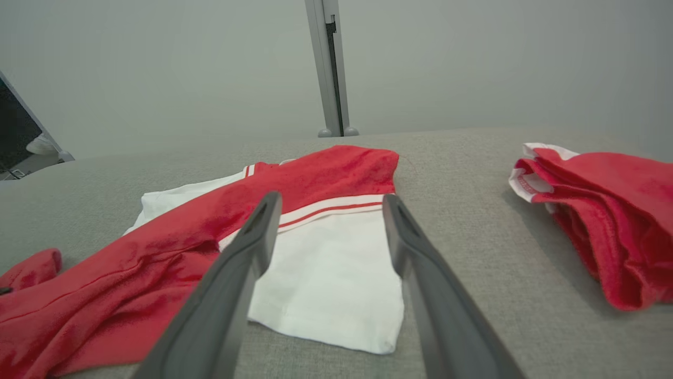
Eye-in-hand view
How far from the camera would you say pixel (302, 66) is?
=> about 60.6 centimetres
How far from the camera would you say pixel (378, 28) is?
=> about 53.9 centimetres
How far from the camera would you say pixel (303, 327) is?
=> about 16.6 centimetres
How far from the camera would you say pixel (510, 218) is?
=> about 22.0 centimetres
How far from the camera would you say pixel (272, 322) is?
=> about 17.1 centimetres
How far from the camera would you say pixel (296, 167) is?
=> about 24.2 centimetres
